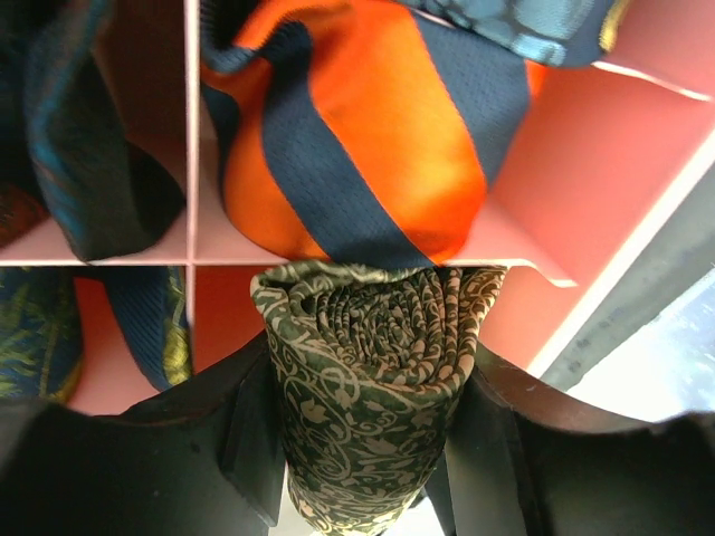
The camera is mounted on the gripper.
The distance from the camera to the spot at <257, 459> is 9.1 centimetres.
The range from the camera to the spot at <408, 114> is 8.8 centimetres.
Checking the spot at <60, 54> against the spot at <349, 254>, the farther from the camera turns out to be the spot at <349, 254>.
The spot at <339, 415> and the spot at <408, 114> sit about 6.2 centimetres from each other.
